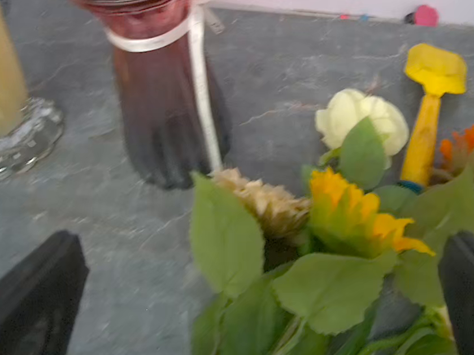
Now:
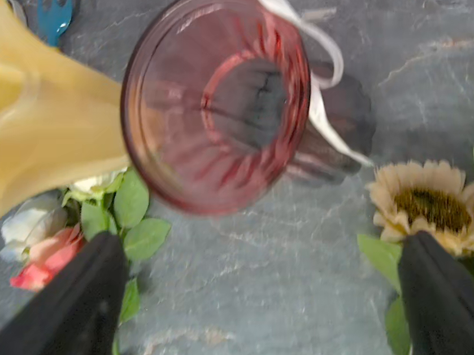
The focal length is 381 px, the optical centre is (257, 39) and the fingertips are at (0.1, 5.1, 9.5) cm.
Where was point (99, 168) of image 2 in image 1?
out of view
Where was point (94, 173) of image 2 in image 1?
out of view
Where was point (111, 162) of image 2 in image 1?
out of view
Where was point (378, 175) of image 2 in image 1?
[224, 172]
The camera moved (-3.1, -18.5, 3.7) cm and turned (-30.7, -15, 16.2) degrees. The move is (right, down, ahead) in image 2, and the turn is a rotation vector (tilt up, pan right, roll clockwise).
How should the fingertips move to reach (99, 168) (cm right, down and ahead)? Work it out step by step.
Match in image 1: out of view, so can't triangulate
Estimated depth ≈ 30.3 cm
Right of the camera ≈ -12.6 cm
Down from the camera ≈ 9.6 cm
From the fingertips = (right, down, depth) - fingertips = (-12.6, 9.6, 30.3) - (0.1, 5.1, 9.5) = (-12.7, 4.5, 20.8) cm
Between the fingers? no
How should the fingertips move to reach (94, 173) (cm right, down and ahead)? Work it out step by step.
Match in image 1: out of view, so can't triangulate
Estimated depth ≈ 30.1 cm
Right of the camera ≈ -12.9 cm
Down from the camera ≈ 9.9 cm
From the fingertips = (right, down, depth) - fingertips = (-12.9, 9.9, 30.1) - (0.1, 5.1, 9.5) = (-13.0, 4.8, 20.6) cm
Between the fingers? no
